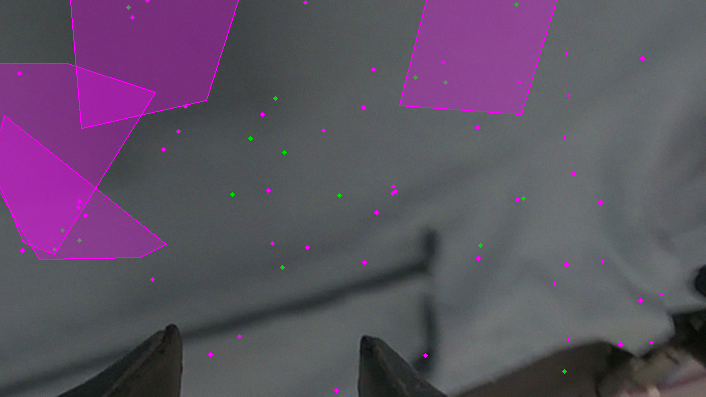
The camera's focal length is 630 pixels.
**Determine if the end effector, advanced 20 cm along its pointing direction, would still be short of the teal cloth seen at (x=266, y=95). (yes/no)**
no

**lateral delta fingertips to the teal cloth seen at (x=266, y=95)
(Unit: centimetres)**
left by 0.4 cm

